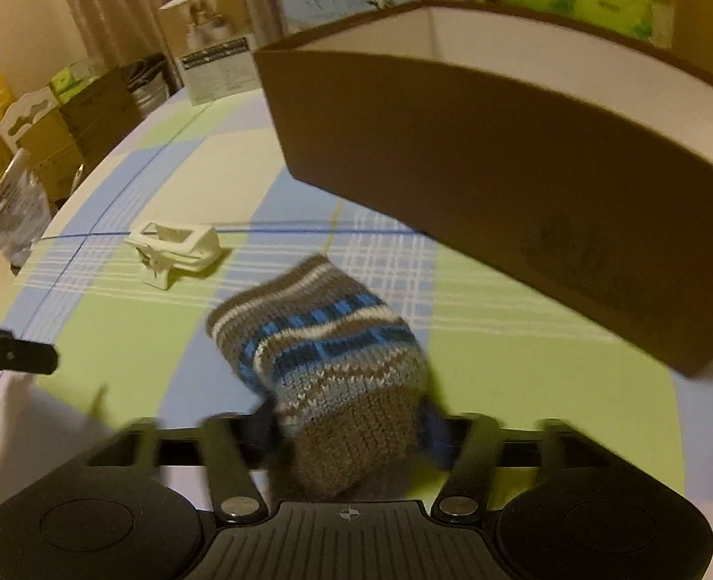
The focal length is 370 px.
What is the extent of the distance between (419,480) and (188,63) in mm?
597

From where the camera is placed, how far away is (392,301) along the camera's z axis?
217mm

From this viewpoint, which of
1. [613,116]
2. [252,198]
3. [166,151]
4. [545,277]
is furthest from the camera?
[166,151]

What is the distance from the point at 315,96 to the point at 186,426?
8.42 inches

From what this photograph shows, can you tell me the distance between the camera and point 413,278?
225mm

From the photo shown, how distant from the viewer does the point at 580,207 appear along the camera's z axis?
14.6 centimetres

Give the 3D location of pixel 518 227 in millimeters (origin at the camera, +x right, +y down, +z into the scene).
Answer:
(86, -34, 184)

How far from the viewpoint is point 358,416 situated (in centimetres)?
11.0

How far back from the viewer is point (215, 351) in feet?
0.69

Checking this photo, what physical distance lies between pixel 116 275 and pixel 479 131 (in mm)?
300

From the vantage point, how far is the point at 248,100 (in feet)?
1.55

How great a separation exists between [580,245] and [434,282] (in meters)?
0.09

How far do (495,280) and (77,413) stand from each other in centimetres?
28.9

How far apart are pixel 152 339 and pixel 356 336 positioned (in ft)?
0.55

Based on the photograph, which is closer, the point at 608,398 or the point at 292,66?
the point at 608,398

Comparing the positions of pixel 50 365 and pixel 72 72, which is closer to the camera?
pixel 50 365

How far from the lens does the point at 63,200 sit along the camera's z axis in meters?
0.91

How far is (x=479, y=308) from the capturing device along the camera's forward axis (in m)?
0.20

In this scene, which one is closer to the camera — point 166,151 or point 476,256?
point 476,256

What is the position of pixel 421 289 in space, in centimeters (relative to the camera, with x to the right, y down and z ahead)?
(3.8, -0.1, 21.9)

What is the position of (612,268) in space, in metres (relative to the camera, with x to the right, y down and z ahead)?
(0.126, -0.012, 0.153)

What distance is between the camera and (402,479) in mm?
134

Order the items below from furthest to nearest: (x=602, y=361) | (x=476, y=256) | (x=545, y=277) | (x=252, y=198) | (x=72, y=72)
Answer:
(x=72, y=72) → (x=252, y=198) → (x=476, y=256) → (x=545, y=277) → (x=602, y=361)
